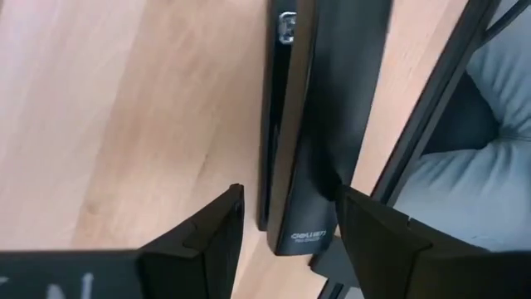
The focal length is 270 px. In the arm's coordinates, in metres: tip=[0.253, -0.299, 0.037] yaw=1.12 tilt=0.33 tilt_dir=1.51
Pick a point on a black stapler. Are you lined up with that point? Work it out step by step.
Black stapler: pixel (303, 124)
Spot straight below the gripper: (292, 198)
Gap right in the picture: about 0.000 m
Gap up in the picture: about 0.031 m
Picture right, in the arm's axes = (cos(yaw), sin(yaw)) = (cos(1.12), sin(1.12)) = (0.436, 0.900)
Picture up, in the arm's axes = (-sin(yaw), cos(yaw)) = (-0.900, 0.436)
Move = gap right * picture right + gap up * picture up = 0.000 * (0.436, 0.900) + 0.031 * (-0.900, 0.436) = (-0.028, 0.014) m
New position = tip + move = (0.253, -0.299) + (-0.028, 0.014) = (0.225, -0.285) m
Length of the move = sqrt((-0.028)^2 + 0.014^2) = 0.031 m
Lined up (within 0.02 m)? 0.031 >= 0.02, so no
